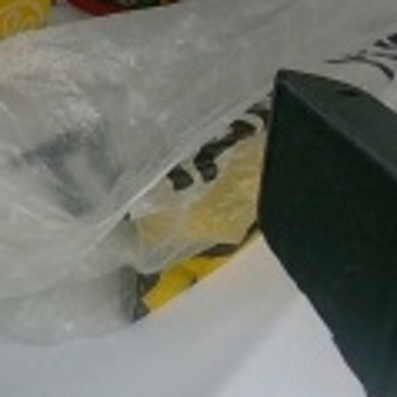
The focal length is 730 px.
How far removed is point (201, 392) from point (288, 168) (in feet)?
0.343

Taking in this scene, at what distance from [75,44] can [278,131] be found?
0.212 feet

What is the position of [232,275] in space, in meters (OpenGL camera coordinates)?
(0.009, -0.023, -0.229)

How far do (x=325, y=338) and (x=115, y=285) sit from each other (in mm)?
66

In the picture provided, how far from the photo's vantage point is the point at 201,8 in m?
0.190

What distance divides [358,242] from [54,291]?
4.39 inches

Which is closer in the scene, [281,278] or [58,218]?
[58,218]

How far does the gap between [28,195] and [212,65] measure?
58mm

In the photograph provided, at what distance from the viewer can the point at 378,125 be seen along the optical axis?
9.7cm

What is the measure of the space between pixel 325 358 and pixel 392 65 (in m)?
0.107

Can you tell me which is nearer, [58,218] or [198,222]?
[58,218]

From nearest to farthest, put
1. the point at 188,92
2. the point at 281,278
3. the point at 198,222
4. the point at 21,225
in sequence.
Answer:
the point at 21,225, the point at 188,92, the point at 198,222, the point at 281,278

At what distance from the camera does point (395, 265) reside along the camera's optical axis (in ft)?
0.285

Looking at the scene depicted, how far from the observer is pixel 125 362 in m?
0.193

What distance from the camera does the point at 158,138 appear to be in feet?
0.517

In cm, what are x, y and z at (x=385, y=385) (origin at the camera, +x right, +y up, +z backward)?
(2.1, -2.1, -9.1)

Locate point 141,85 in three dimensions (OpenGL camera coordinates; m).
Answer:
(-0.013, 0.025, -0.161)

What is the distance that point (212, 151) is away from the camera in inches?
7.44

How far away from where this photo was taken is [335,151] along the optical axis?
0.097 m

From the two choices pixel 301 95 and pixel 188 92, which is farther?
pixel 188 92

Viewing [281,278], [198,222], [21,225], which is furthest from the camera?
[281,278]

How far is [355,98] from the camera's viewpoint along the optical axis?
105mm

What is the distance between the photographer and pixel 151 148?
15.7cm
